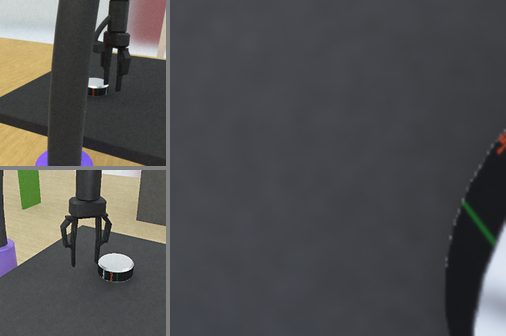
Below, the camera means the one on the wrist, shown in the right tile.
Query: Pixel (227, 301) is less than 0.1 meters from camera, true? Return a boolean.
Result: False
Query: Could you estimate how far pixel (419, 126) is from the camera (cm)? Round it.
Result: Roughly 15 centimeters
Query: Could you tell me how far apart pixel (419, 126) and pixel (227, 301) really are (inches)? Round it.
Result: Roughly 2 inches
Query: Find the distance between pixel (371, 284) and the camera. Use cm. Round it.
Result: Roughly 15 centimeters
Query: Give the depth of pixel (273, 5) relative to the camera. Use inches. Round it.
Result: Roughly 6 inches
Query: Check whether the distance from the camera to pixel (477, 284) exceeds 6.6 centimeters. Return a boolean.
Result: True
